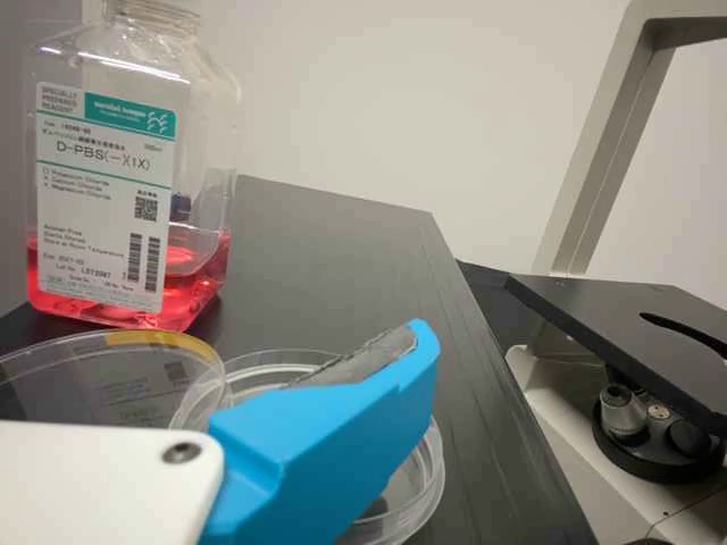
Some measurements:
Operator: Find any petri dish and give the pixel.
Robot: column 398, row 492
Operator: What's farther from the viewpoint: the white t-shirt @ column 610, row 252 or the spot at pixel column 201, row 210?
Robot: no white t-shirt visible
